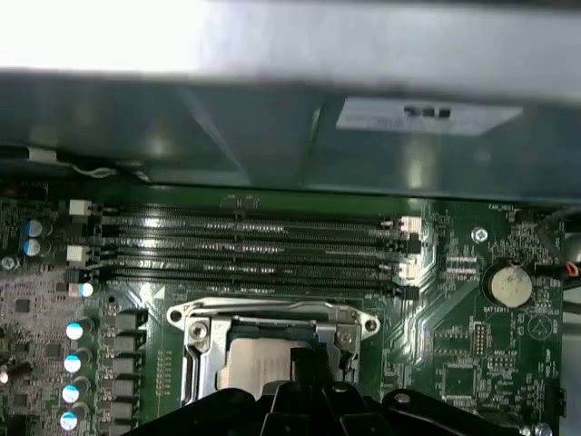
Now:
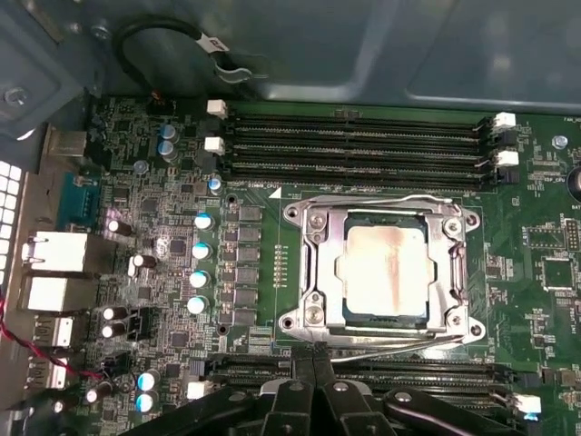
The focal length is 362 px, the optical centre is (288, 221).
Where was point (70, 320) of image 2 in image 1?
out of view
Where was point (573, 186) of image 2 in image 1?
[487, 286]
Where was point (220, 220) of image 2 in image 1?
[99, 322]
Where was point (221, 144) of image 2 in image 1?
[86, 252]
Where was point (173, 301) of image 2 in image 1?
[52, 408]
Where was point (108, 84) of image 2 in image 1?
out of view
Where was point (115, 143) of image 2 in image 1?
out of view
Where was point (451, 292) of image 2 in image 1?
hidden
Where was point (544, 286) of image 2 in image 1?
[442, 395]
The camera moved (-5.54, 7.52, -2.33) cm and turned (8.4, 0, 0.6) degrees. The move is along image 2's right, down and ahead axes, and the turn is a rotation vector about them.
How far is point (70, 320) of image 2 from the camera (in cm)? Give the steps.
Match in image 1: out of view, so can't triangulate
Depth by eye ≈ 16.3 cm
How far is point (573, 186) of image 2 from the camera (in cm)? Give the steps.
Match in image 1: (487, 286)
Lens distortion: small
Without the rotation = (487, 286) rotated by (-8.4, 0, -0.6) degrees = (496, 340)
Shift in y = 340 - 186 = 154 px
Pixels from centre = 340 - 221 = 119 px
Depth = (focal length · move down - pixels from centre · move ahead) / shift = (362 · 7.52 - 119 · (-2.33)) / 154 = (2722.24 - (-277.27)) / 154 = 2999.51 / 154 = 19.5 cm
